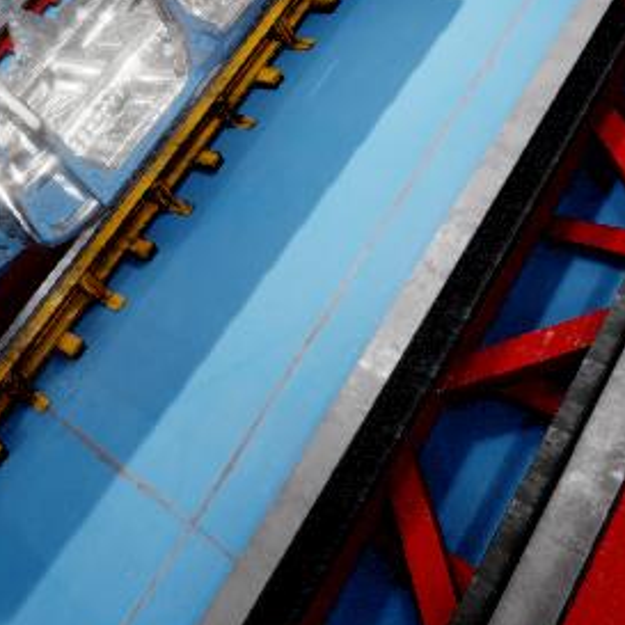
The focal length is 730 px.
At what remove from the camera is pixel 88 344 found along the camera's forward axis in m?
3.77

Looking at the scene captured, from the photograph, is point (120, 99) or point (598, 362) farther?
point (120, 99)

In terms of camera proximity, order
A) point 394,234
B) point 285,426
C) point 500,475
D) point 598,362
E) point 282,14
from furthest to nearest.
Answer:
point 282,14 → point 394,234 → point 285,426 → point 500,475 → point 598,362

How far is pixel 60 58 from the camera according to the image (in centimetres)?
476

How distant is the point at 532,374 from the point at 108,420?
1.85m

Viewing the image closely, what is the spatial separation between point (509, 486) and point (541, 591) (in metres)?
0.57

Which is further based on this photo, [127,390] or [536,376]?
[127,390]

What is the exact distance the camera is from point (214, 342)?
136 inches

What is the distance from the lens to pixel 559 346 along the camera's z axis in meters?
2.66

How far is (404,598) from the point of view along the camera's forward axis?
2.61m

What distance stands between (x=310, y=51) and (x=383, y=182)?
49.6 inches

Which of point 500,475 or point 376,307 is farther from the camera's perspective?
point 376,307

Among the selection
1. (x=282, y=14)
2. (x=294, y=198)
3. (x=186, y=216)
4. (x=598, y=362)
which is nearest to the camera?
(x=598, y=362)

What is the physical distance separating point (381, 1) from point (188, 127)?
138cm

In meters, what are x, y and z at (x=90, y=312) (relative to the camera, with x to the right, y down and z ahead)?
(-1.22, 0.00, 3.89)

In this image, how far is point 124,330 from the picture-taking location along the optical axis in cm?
372

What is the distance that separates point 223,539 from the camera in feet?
9.64

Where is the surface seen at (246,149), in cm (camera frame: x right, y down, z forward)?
(-38, -93, 409)

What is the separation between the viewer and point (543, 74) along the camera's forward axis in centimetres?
300

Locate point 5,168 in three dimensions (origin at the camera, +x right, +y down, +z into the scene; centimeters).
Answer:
(-136, -63, 301)

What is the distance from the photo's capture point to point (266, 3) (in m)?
4.10

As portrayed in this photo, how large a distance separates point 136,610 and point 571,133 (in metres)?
2.45

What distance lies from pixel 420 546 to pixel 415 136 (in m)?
1.94
